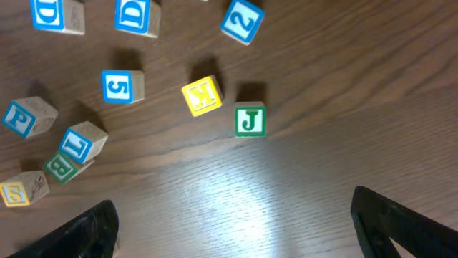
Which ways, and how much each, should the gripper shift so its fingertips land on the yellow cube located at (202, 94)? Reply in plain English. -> Looks like 23 mm to the left, 10 mm up and 138 mm forward.
